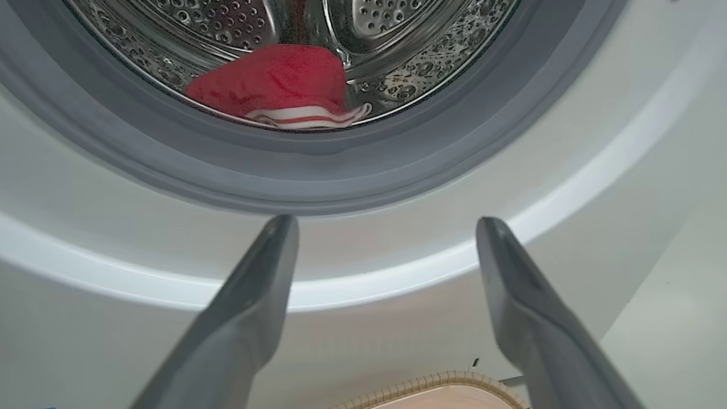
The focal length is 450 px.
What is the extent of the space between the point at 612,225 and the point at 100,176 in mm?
337

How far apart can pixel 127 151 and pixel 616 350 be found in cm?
62.2

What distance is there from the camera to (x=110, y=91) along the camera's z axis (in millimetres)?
222

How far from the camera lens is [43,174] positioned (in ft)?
0.784

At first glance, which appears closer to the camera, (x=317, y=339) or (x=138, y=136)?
(x=138, y=136)

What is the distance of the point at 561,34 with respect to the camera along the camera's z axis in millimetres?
236

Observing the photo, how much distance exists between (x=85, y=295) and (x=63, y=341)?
66 millimetres

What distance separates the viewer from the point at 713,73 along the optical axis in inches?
9.45

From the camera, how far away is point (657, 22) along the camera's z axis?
22.4 centimetres

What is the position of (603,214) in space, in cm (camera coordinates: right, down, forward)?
(17.3, 0.7, 31.1)

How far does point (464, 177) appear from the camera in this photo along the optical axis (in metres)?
0.289

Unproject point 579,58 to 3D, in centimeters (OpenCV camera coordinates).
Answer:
(11.9, -8.1, 23.4)

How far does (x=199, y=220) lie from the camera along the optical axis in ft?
0.909

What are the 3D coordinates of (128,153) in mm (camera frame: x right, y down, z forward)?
(-122, -27, 240)

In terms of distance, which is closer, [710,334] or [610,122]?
[610,122]

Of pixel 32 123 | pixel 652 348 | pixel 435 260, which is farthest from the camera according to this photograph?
pixel 652 348

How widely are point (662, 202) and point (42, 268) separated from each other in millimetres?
406

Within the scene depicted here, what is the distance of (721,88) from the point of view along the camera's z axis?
24.2cm

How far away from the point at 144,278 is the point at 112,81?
0.124m

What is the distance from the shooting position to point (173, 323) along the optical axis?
31.9cm

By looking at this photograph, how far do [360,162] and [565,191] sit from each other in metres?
0.147

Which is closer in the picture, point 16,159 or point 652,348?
point 16,159

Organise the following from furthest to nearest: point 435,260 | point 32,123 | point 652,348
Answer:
1. point 652,348
2. point 435,260
3. point 32,123
